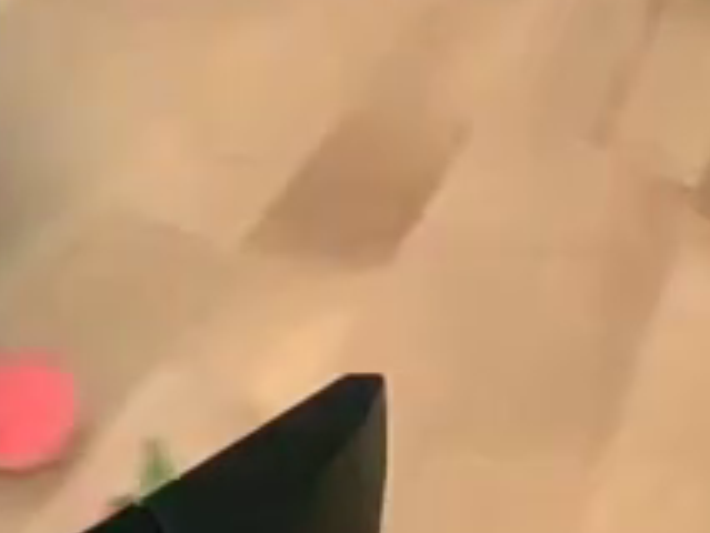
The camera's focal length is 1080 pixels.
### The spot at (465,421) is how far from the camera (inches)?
13.6 inches

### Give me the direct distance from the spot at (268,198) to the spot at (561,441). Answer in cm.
13.7 centimetres

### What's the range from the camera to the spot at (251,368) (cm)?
35.0 centimetres

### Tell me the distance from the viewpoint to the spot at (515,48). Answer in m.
0.471 metres

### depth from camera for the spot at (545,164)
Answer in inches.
16.8 inches

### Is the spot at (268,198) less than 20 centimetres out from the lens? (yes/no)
no

